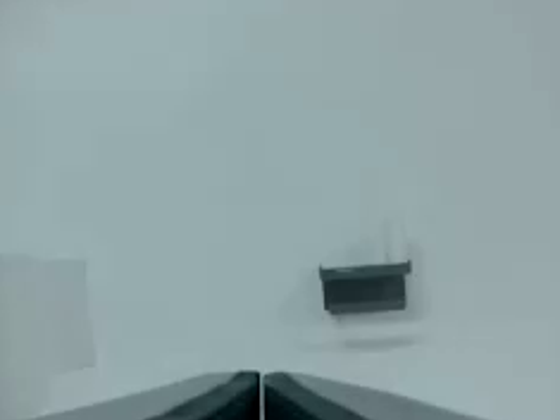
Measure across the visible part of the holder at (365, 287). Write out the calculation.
True size ~ 17.1 cm
Edges: (323, 292), (406, 285)
Size in the image = sqrt((406 - 323)**2 + (292 - 285)**2) = 83 px
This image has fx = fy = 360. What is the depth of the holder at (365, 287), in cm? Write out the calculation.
Distance = focal length * true size / size in the image = 360 * 17.1 / 83 = 74.2 cm
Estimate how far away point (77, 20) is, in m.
0.97
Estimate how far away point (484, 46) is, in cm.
70.8
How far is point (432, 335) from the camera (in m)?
0.68
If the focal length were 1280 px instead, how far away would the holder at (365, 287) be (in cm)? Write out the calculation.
Distance = focal length * true size / size in the image = 1280 * 17.1 / 83 = 263.7 cm
